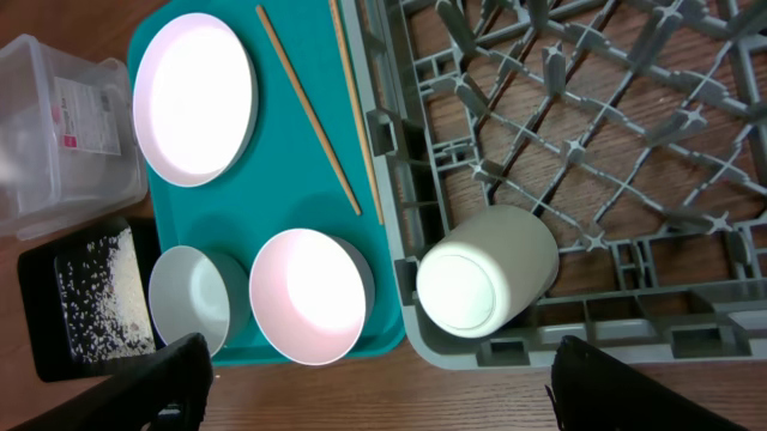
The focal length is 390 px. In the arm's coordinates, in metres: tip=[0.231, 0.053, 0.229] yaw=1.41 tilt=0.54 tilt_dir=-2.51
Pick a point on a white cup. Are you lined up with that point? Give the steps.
White cup: pixel (488, 269)
Spot straight below the gripper: (472, 267)
Gap right in the image ~ 0.008 m
Gap up in the image ~ -0.001 m
Image right, in the arm's axes = (cos(yaw), sin(yaw)) = (cos(1.41), sin(1.41)) = (0.160, 0.987)
Image up, in the arm's axes = (-sin(yaw), cos(yaw)) = (-0.987, 0.160)
Move = gap right * image right + gap up * image up = 0.008 * (0.160, 0.987) + (-0.001) * (-0.987, 0.160) = (0.002, 0.008) m
Goal = tip + move = (0.231, 0.053) + (0.002, 0.008) = (0.233, 0.061) m
Distance to move = sqrt(0.002**2 + 0.008**2) = 0.008 m
Lined up (within 0.02 m)? 0.008 < 0.02, so yes
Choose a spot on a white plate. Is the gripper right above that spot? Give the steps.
White plate: pixel (195, 90)
Spot straight below the gripper: (472, 267)
Gap right in the image ~ -0.334 m
Gap up in the image ~ 0.154 m
Image right, in the arm's axes = (cos(yaw), sin(yaw)) = (cos(1.41), sin(1.41)) = (0.160, 0.987)
Image up, in the arm's axes = (-sin(yaw), cos(yaw)) = (-0.987, 0.160)
Move = gap right * image right + gap up * image up = -0.334 * (0.160, 0.987) + 0.154 * (-0.987, 0.160) = (-0.205, -0.305) m
Goal = tip + move = (0.231, 0.053) + (-0.205, -0.305) = (0.026, -0.252) m
Distance to move = sqrt((-0.205)**2 + (-0.305)**2) = 0.367 m
Lined up (within 0.02 m)? 0.367 >= 0.02, so no
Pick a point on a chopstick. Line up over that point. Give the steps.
Chopstick: pixel (315, 125)
Spot straight below the gripper: (472, 267)
Gap right in the image ~ -0.172 m
Gap up in the image ~ 0.104 m
Image right, in the arm's axes = (cos(yaw), sin(yaw)) = (cos(1.41), sin(1.41)) = (0.160, 0.987)
Image up, in the arm's axes = (-sin(yaw), cos(yaw)) = (-0.987, 0.160)
Move = gap right * image right + gap up * image up = -0.172 * (0.160, 0.987) + 0.104 * (-0.987, 0.160) = (-0.130, -0.153) m
Goal = tip + move = (0.231, 0.053) + (-0.130, -0.153) = (0.101, -0.100) m
Distance to move = sqrt((-0.130)**2 + (-0.153)**2) = 0.201 m
Lined up before moving (within 0.02 m)? 0.201 >= 0.02, so no
